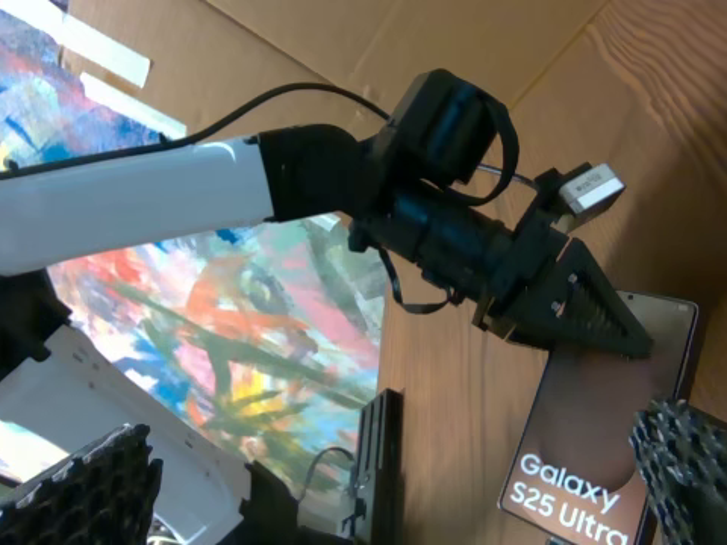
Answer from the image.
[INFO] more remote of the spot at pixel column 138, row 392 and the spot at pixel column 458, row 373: the spot at pixel column 458, row 373
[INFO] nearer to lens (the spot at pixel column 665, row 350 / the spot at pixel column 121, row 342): the spot at pixel column 665, row 350
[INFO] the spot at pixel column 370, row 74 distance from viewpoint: 71 centimetres
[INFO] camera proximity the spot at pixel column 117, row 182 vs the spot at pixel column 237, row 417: the spot at pixel column 117, row 182
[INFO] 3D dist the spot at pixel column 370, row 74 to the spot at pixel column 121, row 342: 92 centimetres
